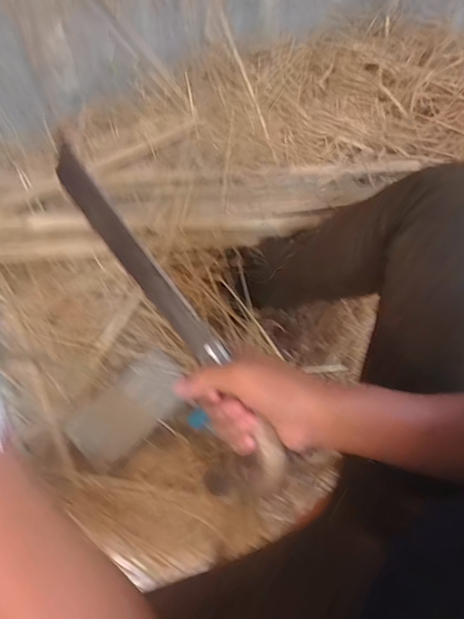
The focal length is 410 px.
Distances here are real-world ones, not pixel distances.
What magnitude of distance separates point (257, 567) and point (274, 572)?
17 mm

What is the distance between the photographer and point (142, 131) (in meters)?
0.82

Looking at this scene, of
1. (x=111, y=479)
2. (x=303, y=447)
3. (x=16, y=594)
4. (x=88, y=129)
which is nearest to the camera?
(x=16, y=594)

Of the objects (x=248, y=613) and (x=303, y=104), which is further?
(x=303, y=104)

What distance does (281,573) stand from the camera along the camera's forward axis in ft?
1.31

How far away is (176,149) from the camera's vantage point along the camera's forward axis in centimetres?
84.0

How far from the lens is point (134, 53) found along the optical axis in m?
0.76

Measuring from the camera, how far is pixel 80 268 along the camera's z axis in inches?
31.72

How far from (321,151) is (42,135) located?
0.59m

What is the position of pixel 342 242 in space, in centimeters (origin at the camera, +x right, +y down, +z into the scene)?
(15.1, -9.2, 56.7)

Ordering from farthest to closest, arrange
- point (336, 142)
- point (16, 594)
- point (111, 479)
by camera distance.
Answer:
point (336, 142) > point (111, 479) > point (16, 594)

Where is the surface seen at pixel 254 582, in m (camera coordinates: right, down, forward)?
(0.021, 0.255, 0.388)

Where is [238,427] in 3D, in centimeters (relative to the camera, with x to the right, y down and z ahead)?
(0.6, 9.9, 34.8)

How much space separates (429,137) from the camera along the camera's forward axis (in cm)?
76.4

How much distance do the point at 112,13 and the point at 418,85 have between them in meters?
0.55

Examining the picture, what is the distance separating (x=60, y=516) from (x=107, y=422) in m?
0.49

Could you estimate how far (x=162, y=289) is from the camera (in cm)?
38.3

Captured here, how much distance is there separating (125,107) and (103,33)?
0.14m

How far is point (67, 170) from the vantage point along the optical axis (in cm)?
41.4

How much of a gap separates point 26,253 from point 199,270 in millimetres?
364

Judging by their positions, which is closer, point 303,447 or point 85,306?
point 303,447

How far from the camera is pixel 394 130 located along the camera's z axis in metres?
0.76

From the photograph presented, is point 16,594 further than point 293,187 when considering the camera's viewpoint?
No
